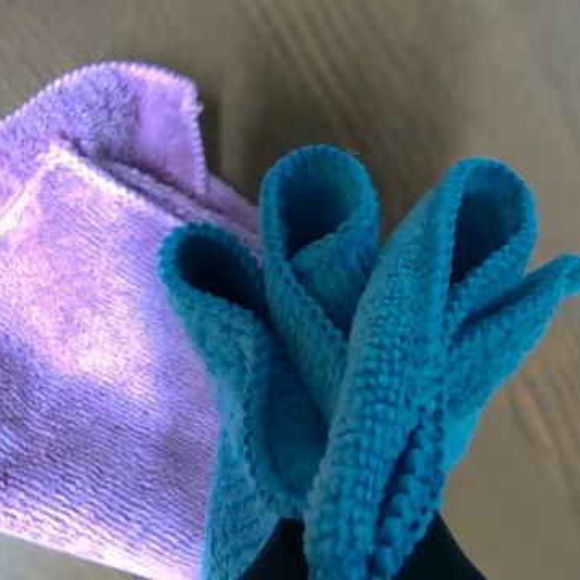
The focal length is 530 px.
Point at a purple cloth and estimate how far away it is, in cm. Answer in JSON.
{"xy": [39, 355], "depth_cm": 16.1}
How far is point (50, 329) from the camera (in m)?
0.16
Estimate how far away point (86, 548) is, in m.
0.16
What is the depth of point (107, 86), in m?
0.15
